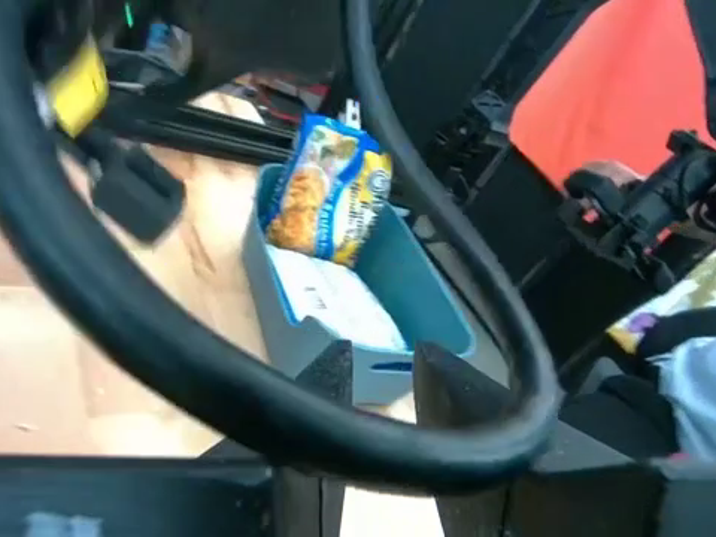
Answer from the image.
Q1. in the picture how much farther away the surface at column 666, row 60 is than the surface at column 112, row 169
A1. 1.86 meters.

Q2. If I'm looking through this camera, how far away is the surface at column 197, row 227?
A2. 0.43 meters.

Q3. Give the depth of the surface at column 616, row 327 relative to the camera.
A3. 2.09 meters.

